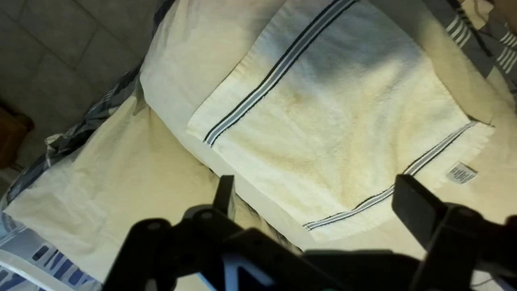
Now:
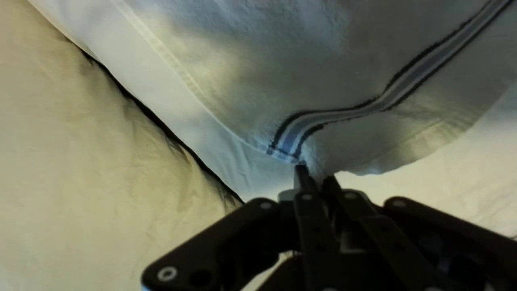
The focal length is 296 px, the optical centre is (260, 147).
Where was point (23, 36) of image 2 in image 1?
[187, 167]
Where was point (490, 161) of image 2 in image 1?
hidden
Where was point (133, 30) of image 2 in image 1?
[239, 174]
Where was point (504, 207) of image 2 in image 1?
hidden
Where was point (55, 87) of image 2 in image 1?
[199, 188]
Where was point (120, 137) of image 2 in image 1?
hidden
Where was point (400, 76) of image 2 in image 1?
[362, 205]
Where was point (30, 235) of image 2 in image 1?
hidden
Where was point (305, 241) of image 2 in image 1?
on the gripper
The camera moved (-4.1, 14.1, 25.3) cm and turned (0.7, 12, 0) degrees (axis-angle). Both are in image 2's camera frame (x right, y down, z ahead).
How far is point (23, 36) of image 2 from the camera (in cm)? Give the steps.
Match in image 1: (187, 167)
Lens distortion: small
Without the rotation = (187, 167) rotated by (-0.7, -12, 0) degrees = (116, 172)
Parallax in y = 172 - 36 = 136 px
Pixels from centre = 172 - 147 = 25 px
Depth = (focal length × move down - pixels from centre × move ahead) / parallax = (296 × 14.1 - 25 × 25.3) / 136 = (4173.6 - 632.5) / 136 = 3541.1 / 136 = 26.0 cm
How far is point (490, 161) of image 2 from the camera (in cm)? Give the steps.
Match in image 1: hidden, so can't triangulate
Depth ≈ 24.9 cm
